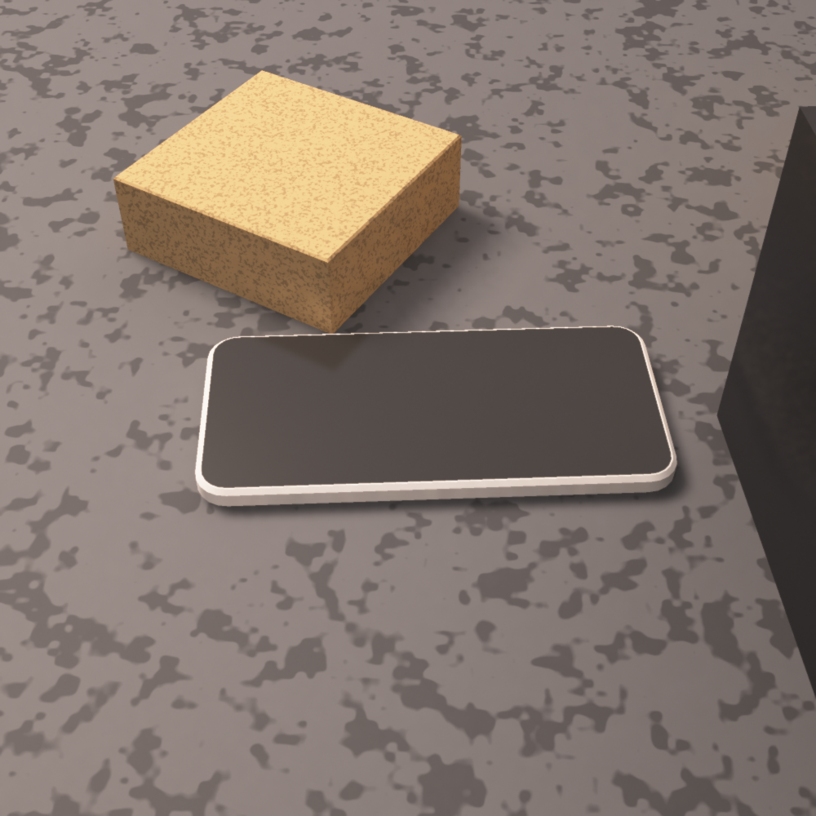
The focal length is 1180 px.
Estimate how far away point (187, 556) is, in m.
0.362
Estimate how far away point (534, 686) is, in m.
0.330
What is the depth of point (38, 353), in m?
0.427
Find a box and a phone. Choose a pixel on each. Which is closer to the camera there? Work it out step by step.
Box: pixel (291, 197), depth ≈ 43.6 cm
Phone: pixel (431, 417), depth ≈ 39.3 cm
Depths: 39.3 < 43.6
Closer to the camera: phone
